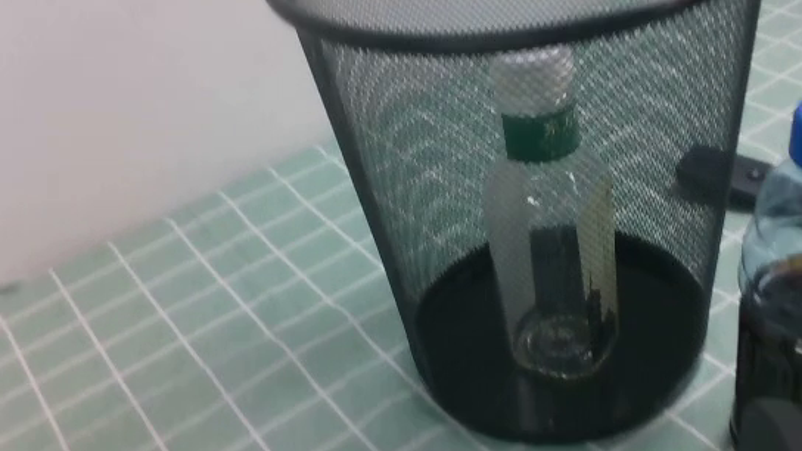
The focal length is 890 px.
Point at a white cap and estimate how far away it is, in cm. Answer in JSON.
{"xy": [532, 80], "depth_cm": 34.2}
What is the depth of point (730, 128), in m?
0.399
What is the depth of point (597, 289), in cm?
42.7
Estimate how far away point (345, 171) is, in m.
0.740
